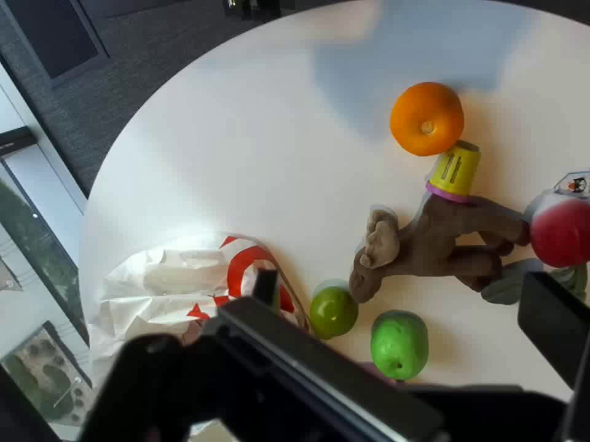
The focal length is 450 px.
Q1. Quick one: depth of the spot at pixel (322, 226), in millimeters? Format: JSON
A1. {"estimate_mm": 593}

Q2. Can you see whether the bag seen at (167, 288) or the spot at pixel (452, 99) is farther from the camera? Format: JSON
A2. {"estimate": "bag seen at (167, 288)"}

Q3. Where along the depth axis is the spot at pixel (396, 157), counting from the camera, in millimeters? Format: JSON
A3. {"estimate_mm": 531}

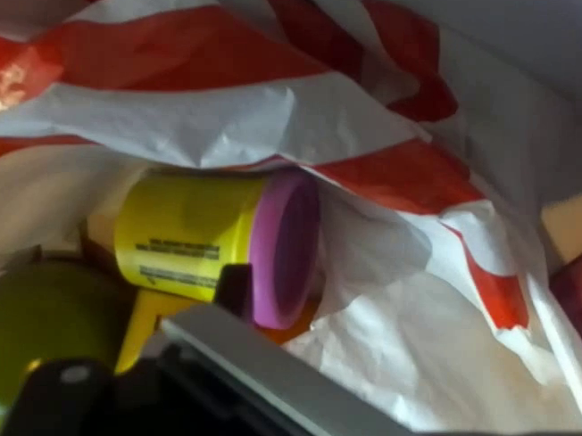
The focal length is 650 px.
Q4. Quick one: depth of the purple lid seen at (286, 250), in millimeters? Format: JSON
A4. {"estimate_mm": 196}

Q5. Can you see whether the spot at pixel (537, 155) or the spot at pixel (558, 267) is farther from the camera? Format: JSON
A5. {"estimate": "spot at pixel (558, 267)"}

Q6. Where along the depth axis is the spot at pixel (353, 123), counting from the camera, in millimeters? Format: JSON
A6. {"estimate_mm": 146}

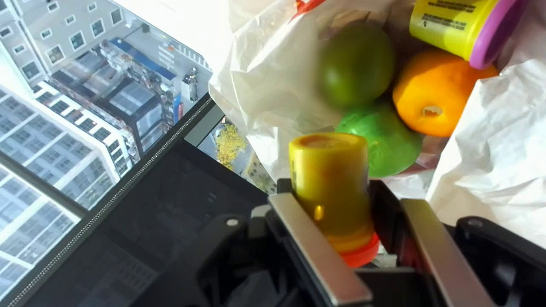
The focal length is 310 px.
Q7. Quick one: depth of the yellow container seen at (333, 171), in millimeters? Format: JSON
A7. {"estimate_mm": 131}

Q8. Can you see whether the darker avocado seen at (358, 63) or the spot at pixel (206, 35) is farther from the camera? Format: JSON
A8. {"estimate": "spot at pixel (206, 35)"}

Q9. Where along the depth axis is the spot at pixel (409, 202), counting from the camera, in millimeters? Format: JSON
A9. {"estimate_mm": 138}

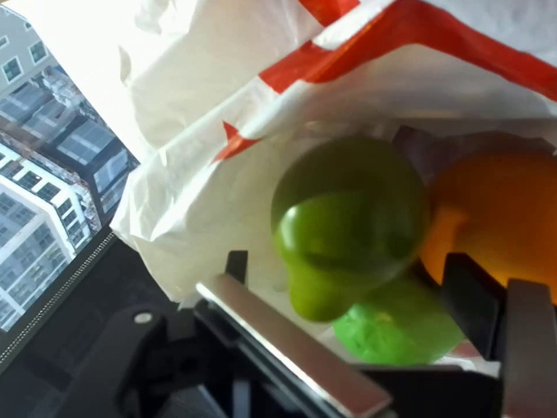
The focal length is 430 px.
Q10. Quick one: depth of the spot at pixel (165, 50), in millimeters? Format: JSON
A10. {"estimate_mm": 180}

Q11. Can you see whether the lighter green fruit seen at (394, 331) or the glossy green pear-shaped fruit seen at (342, 232) is farther from the camera? Format: JSON
A11. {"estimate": "lighter green fruit"}

Q12. Where along the depth axis is the spot at pixel (515, 167), counting from the camera, in millimeters? Format: JSON
A12. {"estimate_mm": 158}

